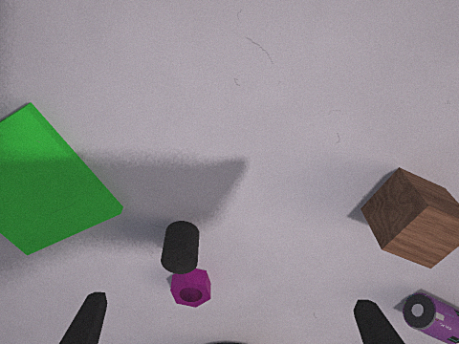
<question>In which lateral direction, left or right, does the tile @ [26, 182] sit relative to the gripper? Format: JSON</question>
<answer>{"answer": "left"}</answer>
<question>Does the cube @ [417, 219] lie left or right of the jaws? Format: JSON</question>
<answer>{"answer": "right"}</answer>
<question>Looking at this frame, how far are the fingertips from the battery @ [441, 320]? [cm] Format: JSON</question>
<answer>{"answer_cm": 21.1}</answer>
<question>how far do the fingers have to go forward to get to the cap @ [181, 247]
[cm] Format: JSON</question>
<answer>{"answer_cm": 7.9}</answer>
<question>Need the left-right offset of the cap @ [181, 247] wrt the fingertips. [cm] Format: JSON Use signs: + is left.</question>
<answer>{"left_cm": 2.3}</answer>
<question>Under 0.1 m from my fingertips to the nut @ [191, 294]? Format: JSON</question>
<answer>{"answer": false}</answer>
